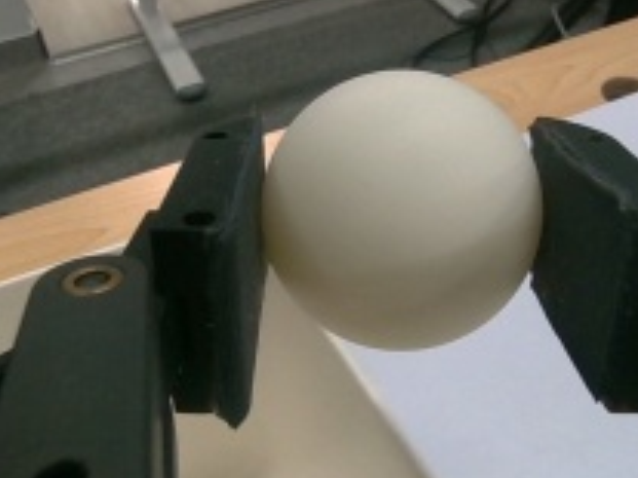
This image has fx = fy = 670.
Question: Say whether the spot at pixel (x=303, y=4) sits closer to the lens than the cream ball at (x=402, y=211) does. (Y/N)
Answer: N

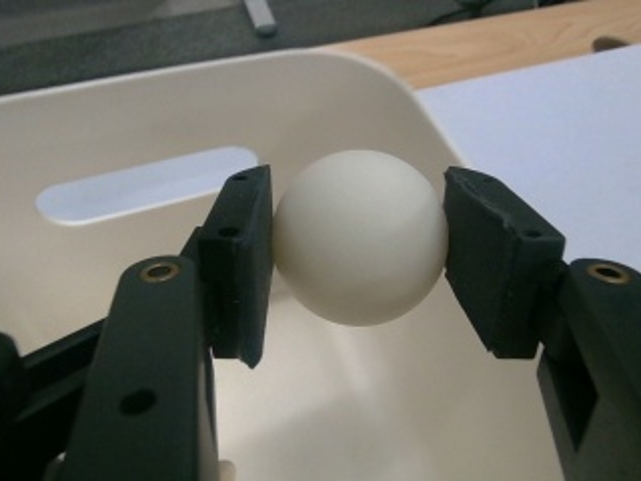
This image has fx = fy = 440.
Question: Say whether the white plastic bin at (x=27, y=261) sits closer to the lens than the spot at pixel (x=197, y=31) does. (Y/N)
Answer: Y

